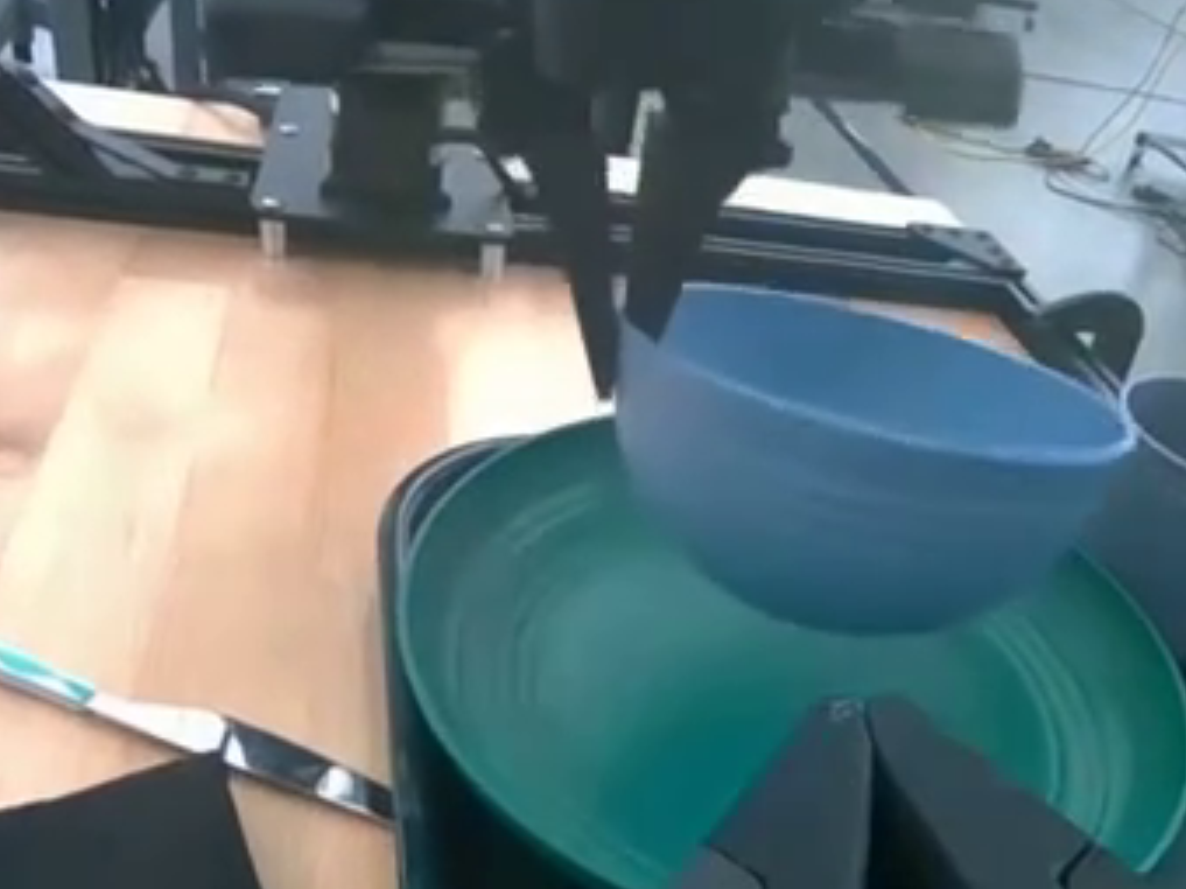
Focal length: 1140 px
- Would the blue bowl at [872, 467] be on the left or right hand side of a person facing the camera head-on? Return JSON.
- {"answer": "left"}
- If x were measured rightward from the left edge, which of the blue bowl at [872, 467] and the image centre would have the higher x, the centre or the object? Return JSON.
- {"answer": "the object"}
